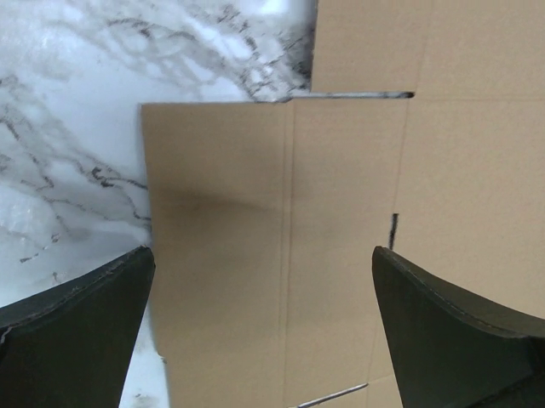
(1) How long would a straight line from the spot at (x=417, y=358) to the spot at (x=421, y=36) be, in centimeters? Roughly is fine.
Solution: 14 cm
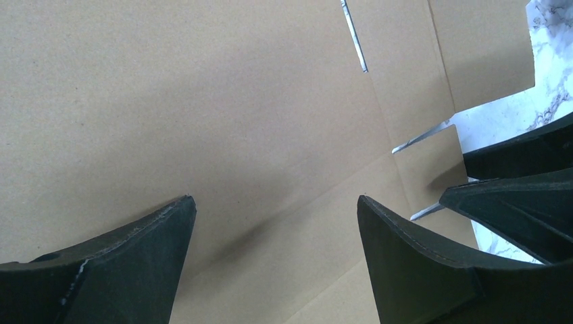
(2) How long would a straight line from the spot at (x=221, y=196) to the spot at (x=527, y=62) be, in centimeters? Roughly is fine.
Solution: 28 cm
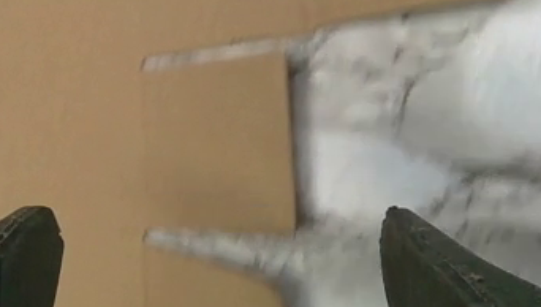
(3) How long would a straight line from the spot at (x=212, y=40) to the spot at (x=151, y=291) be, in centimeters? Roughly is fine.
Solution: 9 cm
